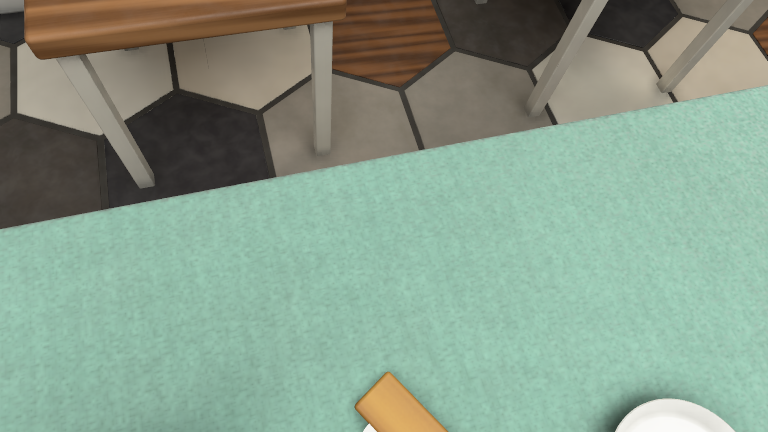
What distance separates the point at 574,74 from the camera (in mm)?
1545

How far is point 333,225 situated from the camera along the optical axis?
0.433 meters

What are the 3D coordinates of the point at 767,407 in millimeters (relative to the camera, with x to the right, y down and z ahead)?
(285, 143, 404)

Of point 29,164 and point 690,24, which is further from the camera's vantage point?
point 690,24

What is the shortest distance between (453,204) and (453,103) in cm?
105.7

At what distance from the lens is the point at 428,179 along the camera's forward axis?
0.459 meters

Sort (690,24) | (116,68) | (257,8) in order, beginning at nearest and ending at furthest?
(257,8) → (116,68) → (690,24)

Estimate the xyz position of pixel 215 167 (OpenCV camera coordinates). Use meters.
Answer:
(-0.406, -0.117, 1.305)

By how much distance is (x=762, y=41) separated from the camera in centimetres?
167.9

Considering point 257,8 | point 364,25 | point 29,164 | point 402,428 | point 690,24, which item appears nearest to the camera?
point 402,428

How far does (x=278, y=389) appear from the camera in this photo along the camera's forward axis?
37.5cm

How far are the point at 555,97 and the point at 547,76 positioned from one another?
18.9 cm

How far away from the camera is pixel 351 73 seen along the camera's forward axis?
4.817 feet

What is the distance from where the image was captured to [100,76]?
1385 mm

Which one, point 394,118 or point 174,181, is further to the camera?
point 394,118

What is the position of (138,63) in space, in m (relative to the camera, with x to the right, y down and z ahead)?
(-0.640, -0.398, 1.414)

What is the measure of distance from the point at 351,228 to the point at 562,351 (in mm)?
186

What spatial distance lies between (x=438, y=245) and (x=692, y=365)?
0.212 meters

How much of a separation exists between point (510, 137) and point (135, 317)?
339 mm

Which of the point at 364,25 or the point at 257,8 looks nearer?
the point at 257,8

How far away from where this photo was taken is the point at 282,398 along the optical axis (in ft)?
1.224

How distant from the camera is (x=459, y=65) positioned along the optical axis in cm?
151.8

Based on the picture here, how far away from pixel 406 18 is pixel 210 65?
22.45 inches
